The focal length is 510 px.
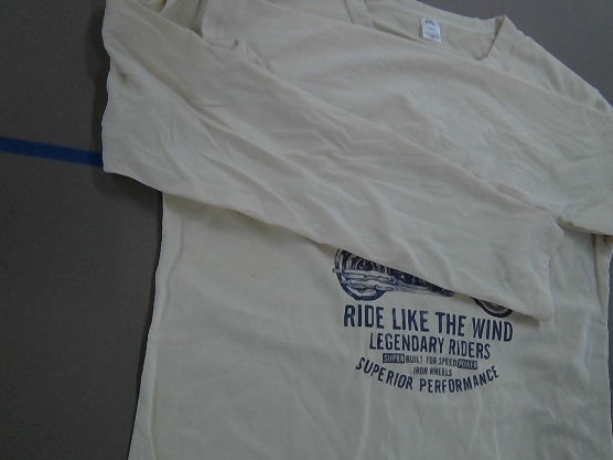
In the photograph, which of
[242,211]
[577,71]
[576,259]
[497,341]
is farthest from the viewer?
[577,71]

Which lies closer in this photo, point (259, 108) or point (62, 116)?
point (62, 116)

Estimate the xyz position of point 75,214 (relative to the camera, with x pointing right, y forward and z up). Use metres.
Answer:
(-0.147, 0.331, 0.010)

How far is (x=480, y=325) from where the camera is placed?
41.8 cm

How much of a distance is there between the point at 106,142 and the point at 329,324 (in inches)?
7.76

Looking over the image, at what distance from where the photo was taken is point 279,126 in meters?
0.395

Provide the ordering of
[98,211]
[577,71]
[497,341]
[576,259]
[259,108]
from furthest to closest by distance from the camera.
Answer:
[577,71] > [576,259] > [497,341] > [259,108] > [98,211]

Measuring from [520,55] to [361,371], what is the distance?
0.362 meters

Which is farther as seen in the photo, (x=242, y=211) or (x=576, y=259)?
(x=576, y=259)

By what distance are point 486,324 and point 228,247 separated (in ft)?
0.729

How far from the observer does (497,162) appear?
0.469 meters

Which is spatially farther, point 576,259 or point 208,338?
point 576,259

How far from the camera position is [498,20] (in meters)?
0.517

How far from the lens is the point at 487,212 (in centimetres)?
45.0

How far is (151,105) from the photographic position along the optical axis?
35.9 centimetres

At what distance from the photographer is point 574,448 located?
0.425m

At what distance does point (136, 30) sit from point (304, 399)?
28.6cm

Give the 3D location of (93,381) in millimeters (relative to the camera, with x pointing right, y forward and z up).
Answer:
(-129, 311, -91)

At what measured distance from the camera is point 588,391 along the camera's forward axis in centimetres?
44.6

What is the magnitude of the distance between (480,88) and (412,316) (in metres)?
0.233

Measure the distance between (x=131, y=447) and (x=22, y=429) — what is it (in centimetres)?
6.1

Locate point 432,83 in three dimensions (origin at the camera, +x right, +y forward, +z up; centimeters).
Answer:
(11.4, 46.5, 13.3)

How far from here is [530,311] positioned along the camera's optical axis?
42.9cm
